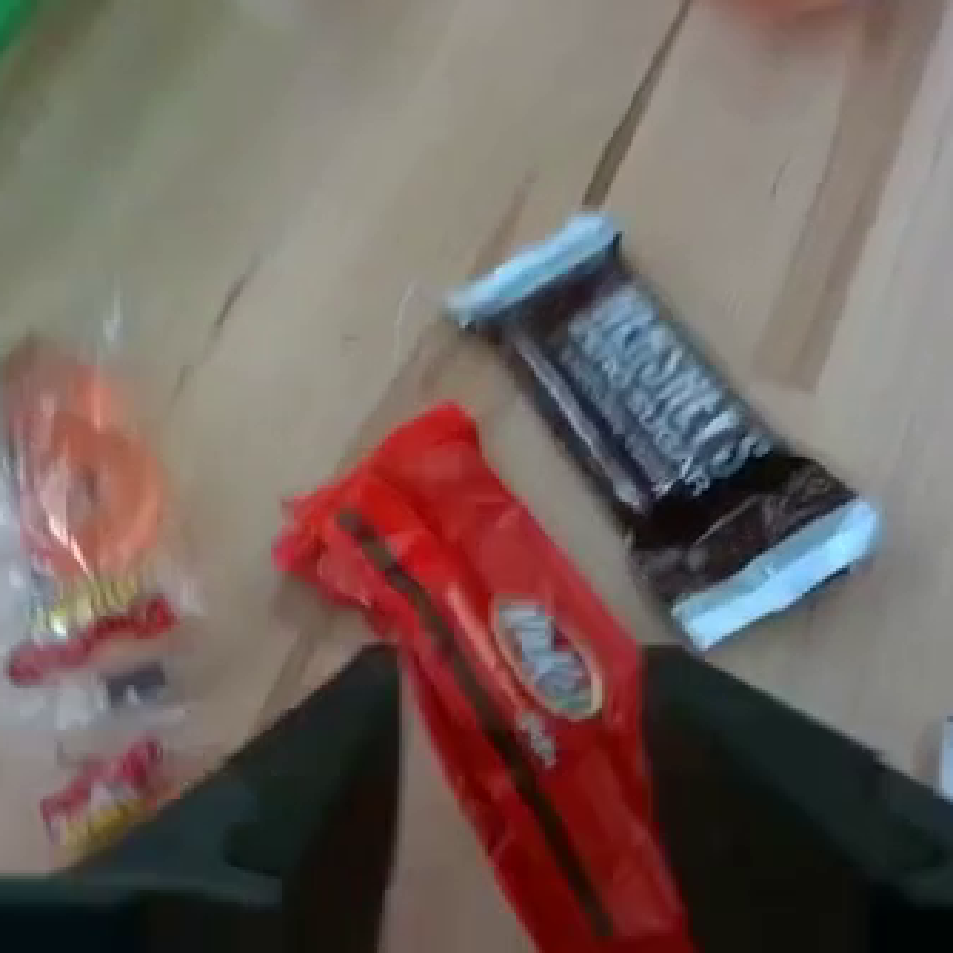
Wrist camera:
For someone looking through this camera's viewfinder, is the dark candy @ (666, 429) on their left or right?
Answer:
right
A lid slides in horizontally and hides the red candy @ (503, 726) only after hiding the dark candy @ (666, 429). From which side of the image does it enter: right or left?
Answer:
right
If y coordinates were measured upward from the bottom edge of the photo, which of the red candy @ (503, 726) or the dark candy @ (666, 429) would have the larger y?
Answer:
the dark candy
